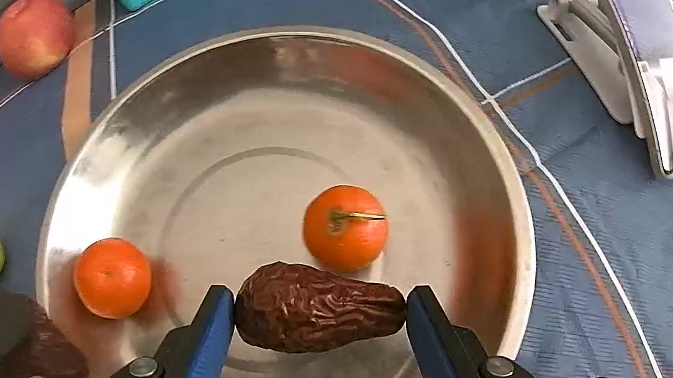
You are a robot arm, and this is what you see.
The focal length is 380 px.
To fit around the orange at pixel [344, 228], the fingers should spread 3.5 centimeters.
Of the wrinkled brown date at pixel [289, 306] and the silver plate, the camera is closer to the wrinkled brown date.
